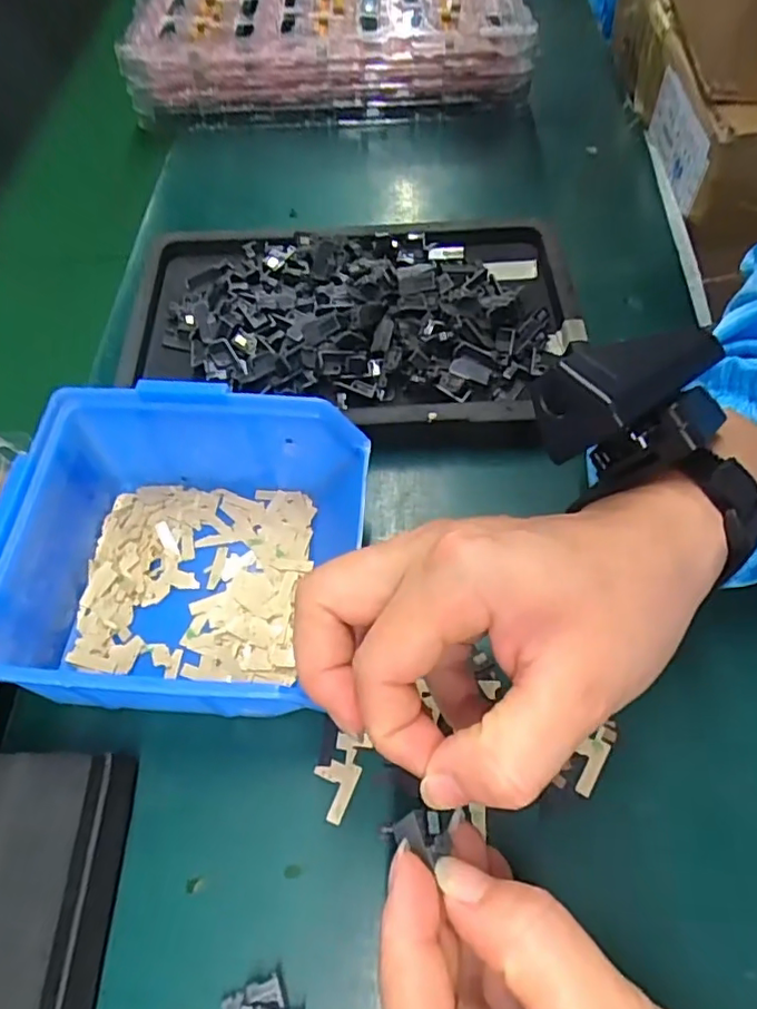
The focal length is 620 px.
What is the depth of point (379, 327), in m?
0.33
